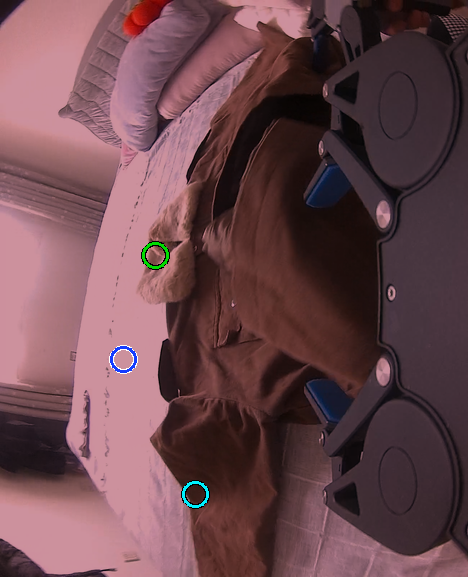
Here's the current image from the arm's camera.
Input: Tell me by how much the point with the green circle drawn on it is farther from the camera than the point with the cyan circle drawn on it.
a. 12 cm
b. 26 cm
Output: b. 26 cm
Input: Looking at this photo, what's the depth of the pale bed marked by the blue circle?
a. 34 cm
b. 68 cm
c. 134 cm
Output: b. 68 cm
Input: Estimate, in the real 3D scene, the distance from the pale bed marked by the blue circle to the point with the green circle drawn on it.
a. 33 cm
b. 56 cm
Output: a. 33 cm
